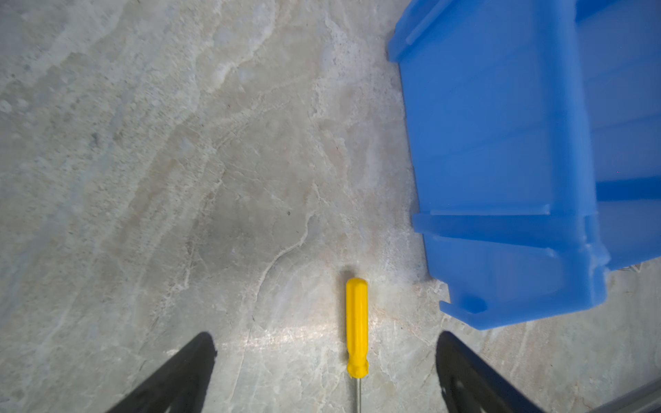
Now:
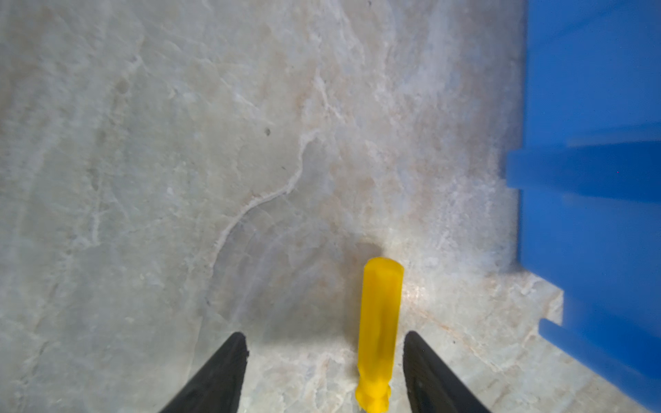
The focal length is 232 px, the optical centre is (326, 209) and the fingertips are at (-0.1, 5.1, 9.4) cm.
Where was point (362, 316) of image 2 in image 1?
[347, 316]
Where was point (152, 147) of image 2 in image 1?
[225, 226]
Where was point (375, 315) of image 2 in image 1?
[355, 313]
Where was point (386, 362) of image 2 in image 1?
[364, 342]
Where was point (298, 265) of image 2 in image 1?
[307, 288]
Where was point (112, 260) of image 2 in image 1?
[195, 297]
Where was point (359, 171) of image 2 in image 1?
[338, 230]
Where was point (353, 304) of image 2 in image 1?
[341, 310]
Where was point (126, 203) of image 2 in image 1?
[207, 260]
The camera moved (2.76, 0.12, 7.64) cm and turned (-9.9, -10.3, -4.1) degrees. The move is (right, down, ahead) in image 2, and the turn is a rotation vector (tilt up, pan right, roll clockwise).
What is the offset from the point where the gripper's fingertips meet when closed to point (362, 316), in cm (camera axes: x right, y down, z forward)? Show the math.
In image 1: (347, 316)
Lens distortion: small, but non-square pixels can throw off triangulation
Estimated depth ~ 10.4 cm
Right of the camera ~ 1.6 cm
Down from the camera ~ 4.5 cm
Offset = (right, down, depth) - fingertips = (1.6, 4.5, 10.4) - (-0.1, 5.1, 9.4) = (1.7, -0.6, 1.0) cm
Between the fingers? maybe
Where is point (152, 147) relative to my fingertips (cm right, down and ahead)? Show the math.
In image 1: (225, 226)
Lens distortion: small
Without the rotation = (225, 226) rotated by (9.9, 10.3, 4.1) degrees = (272, 180)
Shift in x = 272 - 152 = 120 px
Pixels from centre = 272 - 326 = -54 px
Depth = (focal length * move right - pixels from centre * move ahead) / shift = (232 * 2.76 - (-54) * 7.64) / 120 = (640.32 - (-412.56)) / 120 = 1052.88 / 120 = 8.8 cm
Right of the camera = (x - centre x) * depth / focal length = (152 - 326) * 8.8 / 232 = -6.6 cm
Down from the camera = (y - centre y) * depth / focal length = (147 - 209) * 8.8 / 232 = -2.4 cm
Offset = (right, down, depth) - fingertips = (-6.6, -2.4, 8.8) - (-0.1, 5.1, 9.4) = (-6.5, -7.5, -0.6) cm
Between the fingers? no
